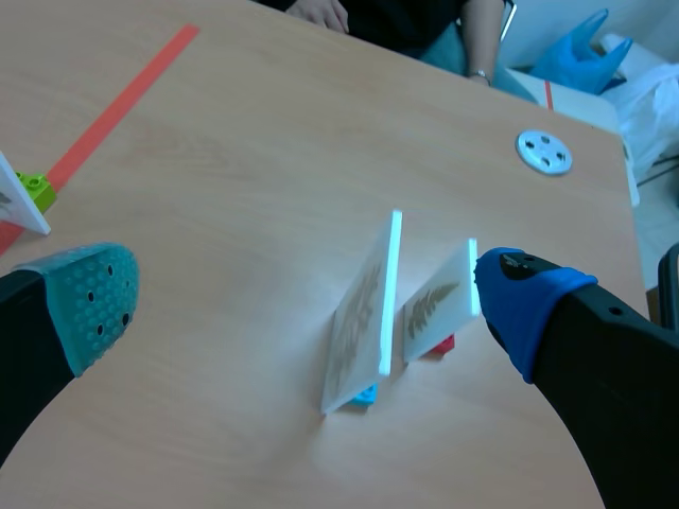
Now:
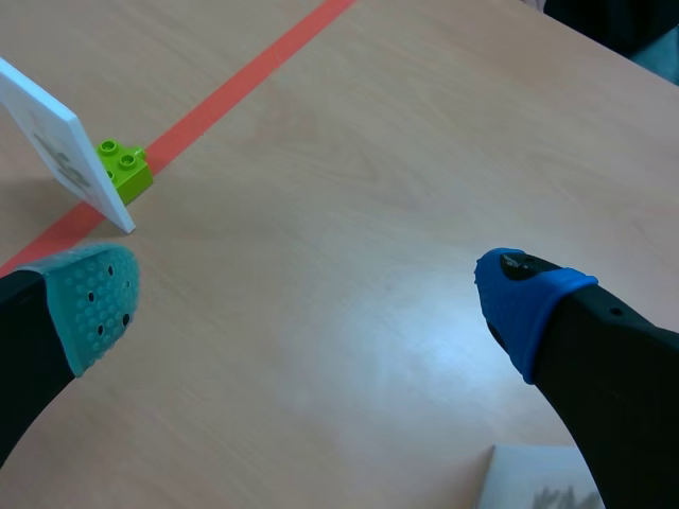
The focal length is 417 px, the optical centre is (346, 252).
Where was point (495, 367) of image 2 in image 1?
[330, 267]
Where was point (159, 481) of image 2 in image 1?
[111, 383]
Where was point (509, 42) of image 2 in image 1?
[312, 56]
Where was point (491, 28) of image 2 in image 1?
[297, 47]
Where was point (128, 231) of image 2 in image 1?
[46, 233]
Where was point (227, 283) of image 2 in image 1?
[131, 253]
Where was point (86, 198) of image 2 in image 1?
[5, 215]
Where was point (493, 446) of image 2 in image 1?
[336, 313]
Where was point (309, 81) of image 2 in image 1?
[164, 107]
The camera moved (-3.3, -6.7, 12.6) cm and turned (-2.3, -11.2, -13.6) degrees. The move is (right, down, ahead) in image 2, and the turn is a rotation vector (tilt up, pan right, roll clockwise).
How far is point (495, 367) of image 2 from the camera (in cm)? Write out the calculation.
In image 1: (330, 267)
Lens distortion: small
Without the rotation = (330, 267) rotated by (2.3, 11.2, 13.6) degrees = (410, 256)
Disparity in y = 256 - 367 = -111 px
Pixels from centre = 256 - 252 = 4 px
Depth = (focal length * move down - pixels from centre * move ahead) / disparity = (417 * (-6.7) - 4 * 12.6) / (-111) = (-2793.9 - 50.4) / (-111) = -2844.3 / (-111) = 25.6 cm
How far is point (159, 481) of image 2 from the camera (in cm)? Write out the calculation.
In image 1: (111, 383)
Lens distortion: small
Without the rotation = (111, 383) rotated by (2.3, 11.2, 13.6) degrees = (191, 310)
Disparity in y = 310 - 481 = -171 px
Pixels from centre = 310 - 252 = 58 px
Depth = (focal length * move down - pixels from centre * move ahead) / disparity = (417 * (-6.7) - 58 * 12.6) / (-171) = (-2793.9 - 730.8) / (-171) = -3524.7 / (-171) = 20.6 cm
